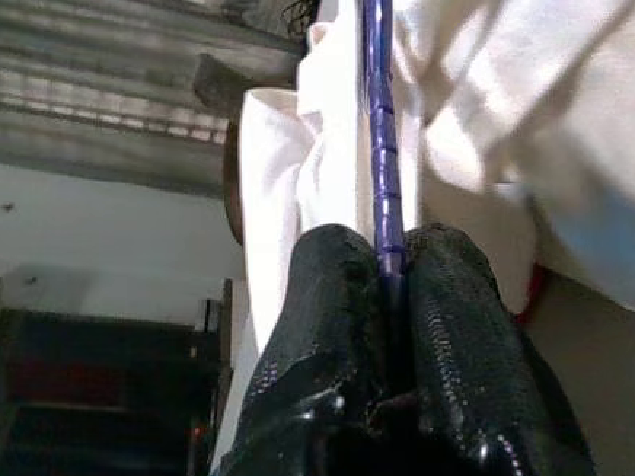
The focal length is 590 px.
Query: What distance separates the spot at 401,272 from the camera?
Result: 0.085 m.
Query: what depth is the spot at 293,395 at
Result: 0.061 m.
Query: Distance of the spot at 548,232 from the lens?
Result: 0.139 m.
Query: Could you check if the spot at 529,262 is closer to the camera than 0.3 m? Return a boolean.
Result: True
Query: Give me the depth of the spot at 586,245.
Result: 0.128 m.
Query: The spot at 351,341 closer than the spot at 624,191? Return a boolean.
Result: True
Query: Find the distance between the spot at 351,341 and the spot at 529,262.
Result: 0.111 m.
